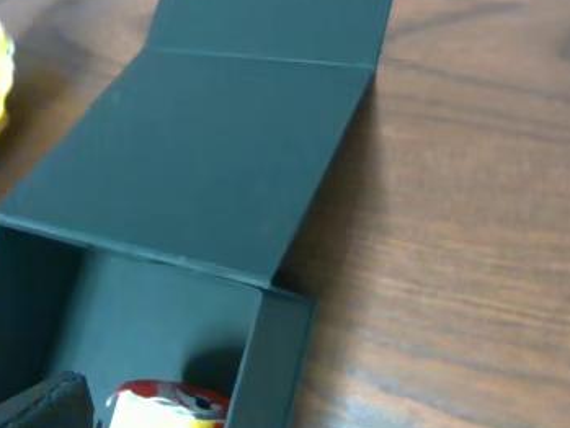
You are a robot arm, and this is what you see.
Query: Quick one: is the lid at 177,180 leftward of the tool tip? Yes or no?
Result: yes
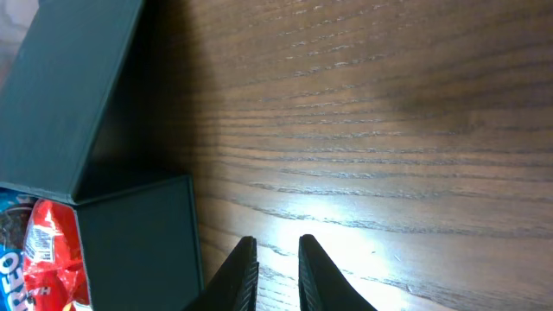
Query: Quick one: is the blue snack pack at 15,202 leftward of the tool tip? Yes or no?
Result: yes
